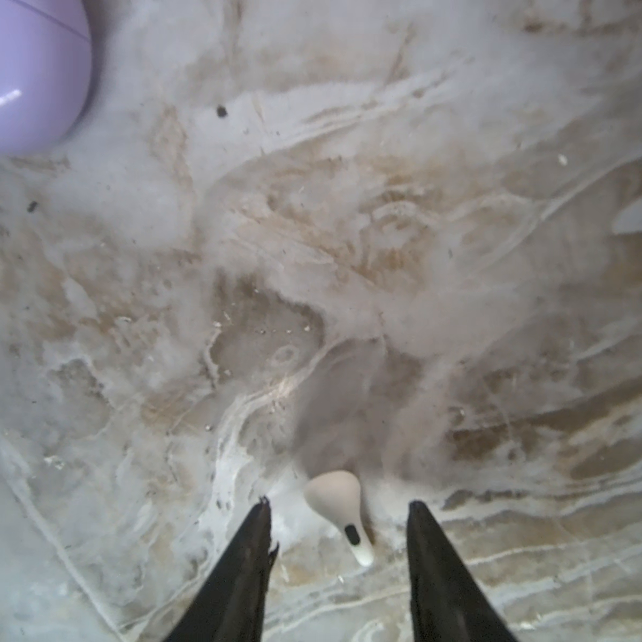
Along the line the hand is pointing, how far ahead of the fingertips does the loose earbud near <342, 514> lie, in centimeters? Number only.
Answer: 1.2
